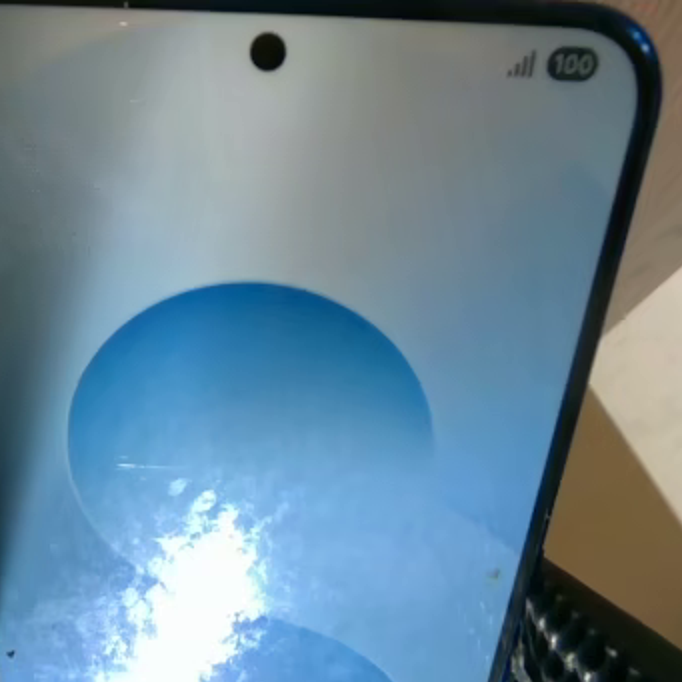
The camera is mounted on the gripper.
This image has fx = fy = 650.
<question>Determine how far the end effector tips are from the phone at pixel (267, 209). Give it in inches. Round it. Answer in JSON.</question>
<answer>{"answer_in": 2}</answer>
